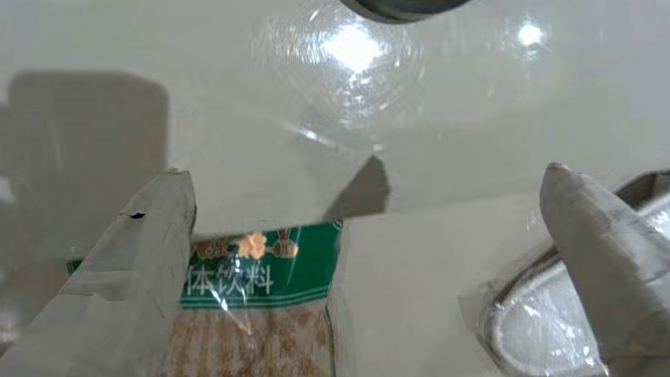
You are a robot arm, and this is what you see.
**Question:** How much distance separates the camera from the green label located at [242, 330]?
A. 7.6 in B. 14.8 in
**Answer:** B

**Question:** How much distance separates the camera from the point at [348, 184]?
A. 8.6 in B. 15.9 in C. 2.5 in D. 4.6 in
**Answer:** A

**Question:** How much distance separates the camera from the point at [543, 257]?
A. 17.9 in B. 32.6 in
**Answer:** A

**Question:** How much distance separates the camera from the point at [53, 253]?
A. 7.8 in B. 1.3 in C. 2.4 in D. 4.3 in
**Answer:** A

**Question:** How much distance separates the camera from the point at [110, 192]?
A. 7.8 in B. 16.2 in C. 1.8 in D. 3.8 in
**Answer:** A

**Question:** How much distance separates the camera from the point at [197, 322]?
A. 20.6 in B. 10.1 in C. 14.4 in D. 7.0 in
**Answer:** C

